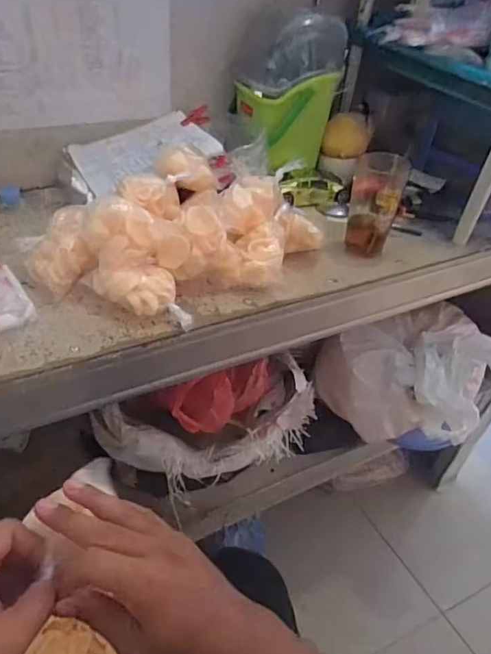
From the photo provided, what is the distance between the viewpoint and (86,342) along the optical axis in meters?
0.538

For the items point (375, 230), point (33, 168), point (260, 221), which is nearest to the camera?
point (260, 221)

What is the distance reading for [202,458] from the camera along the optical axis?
0.757 m

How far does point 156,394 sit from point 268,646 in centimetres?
46.9

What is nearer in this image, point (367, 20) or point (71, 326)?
point (71, 326)

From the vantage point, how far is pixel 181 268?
61.6 cm

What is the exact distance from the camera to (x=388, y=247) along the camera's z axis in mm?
749

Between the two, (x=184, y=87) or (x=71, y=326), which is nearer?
(x=71, y=326)

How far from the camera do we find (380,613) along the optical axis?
118.2cm

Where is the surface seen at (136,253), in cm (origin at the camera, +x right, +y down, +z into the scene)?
(-12.5, -8.3, 57.1)

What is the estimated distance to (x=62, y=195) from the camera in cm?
79.5

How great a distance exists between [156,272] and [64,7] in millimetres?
436

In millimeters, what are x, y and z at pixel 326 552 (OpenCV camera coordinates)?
(202, 568, 1235)

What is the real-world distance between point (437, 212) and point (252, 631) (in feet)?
2.571

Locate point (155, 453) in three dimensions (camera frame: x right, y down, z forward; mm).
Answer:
(-134, 189, 721)

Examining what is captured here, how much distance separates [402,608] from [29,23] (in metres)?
1.362

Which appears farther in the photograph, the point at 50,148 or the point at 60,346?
the point at 50,148

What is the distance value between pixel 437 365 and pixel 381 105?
51.6 centimetres

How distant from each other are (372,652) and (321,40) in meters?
1.256

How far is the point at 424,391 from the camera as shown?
85.1 cm

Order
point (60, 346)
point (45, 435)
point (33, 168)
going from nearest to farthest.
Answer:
point (60, 346), point (33, 168), point (45, 435)

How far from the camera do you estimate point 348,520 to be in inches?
49.57

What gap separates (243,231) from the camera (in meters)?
0.649
